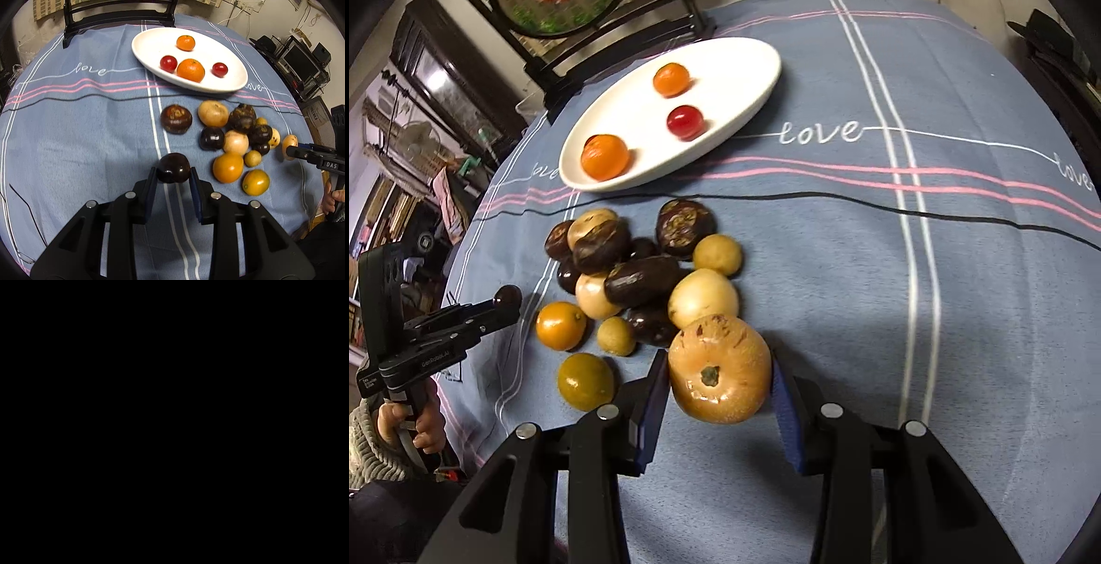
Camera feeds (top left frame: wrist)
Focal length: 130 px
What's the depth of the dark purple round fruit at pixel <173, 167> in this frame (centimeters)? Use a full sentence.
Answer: Relative to the camera, the dark purple round fruit at pixel <173, 167> sits at a depth of 11.1 cm.
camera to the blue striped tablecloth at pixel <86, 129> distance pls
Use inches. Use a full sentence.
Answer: Relative to the camera, the blue striped tablecloth at pixel <86, 129> sits at a depth of 5.7 in.
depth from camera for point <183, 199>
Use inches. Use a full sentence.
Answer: The estimated depth of point <183, 199> from the camera is 5.4 in.
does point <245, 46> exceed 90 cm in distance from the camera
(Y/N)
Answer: N
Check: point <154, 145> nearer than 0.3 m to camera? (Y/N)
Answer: Y
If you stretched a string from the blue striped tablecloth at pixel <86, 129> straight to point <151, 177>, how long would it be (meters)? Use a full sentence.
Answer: The distance separating the blue striped tablecloth at pixel <86, 129> and point <151, 177> is roughly 0.112 m.
